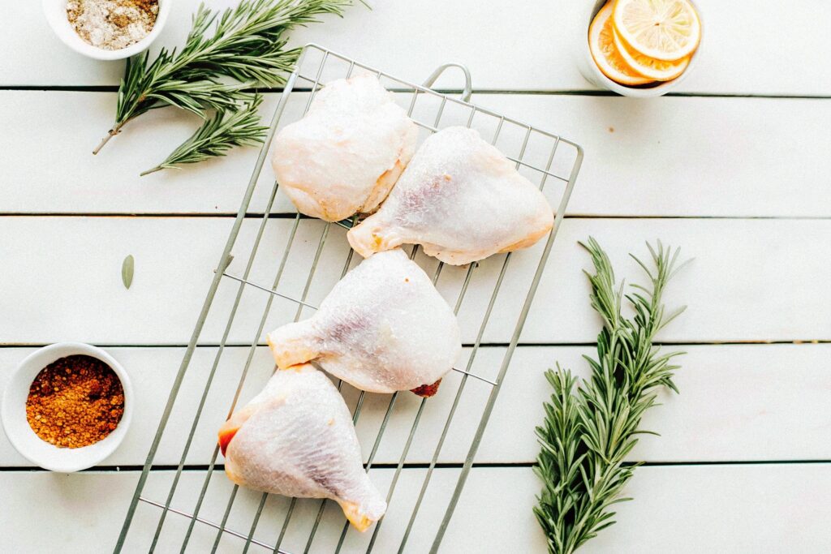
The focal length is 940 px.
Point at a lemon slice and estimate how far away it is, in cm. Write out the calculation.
Pixel: (650, 63)
Edge pixels: (615, 47), (681, 73)
Apparent span = sqrt((681 - 615)^2 + (73 - 47)^2) = 71 px
Physical span: about 4.3 cm
Distance from the camera = focal length * physical span / apparent span = 940 * 4.3 / 71 = 56.9 cm
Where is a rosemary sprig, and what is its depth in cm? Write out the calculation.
Pixel: (217, 136)
Edge pixels: (141, 174), (257, 116)
Apparent span = sqrt((257 - 141)^2 + (174 - 116)^2) = 130 px
Physical span: about 8.2 cm
Distance from the camera = focal length * physical span / apparent span = 940 * 8.2 / 130 = 59.3 cm
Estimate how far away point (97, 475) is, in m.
0.60
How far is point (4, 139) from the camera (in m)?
0.60
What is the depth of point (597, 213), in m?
0.62
